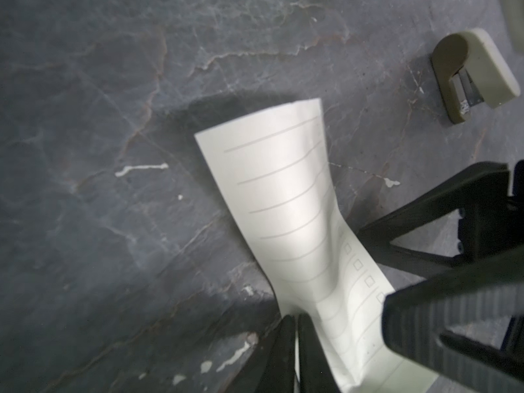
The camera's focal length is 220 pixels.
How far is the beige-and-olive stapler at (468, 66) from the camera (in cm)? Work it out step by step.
Real size ≈ 5.6 cm
Edge pixels: (453, 33), (484, 102)
Size in pixels = √((484 - 453)² + (102 - 33)²) = 76 px
Depth = focal length × real size / size in pixels = 220 × 5.6 / 76 = 16.2 cm
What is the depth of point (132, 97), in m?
0.076
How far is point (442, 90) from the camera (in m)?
0.187
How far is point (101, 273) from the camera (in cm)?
6.8
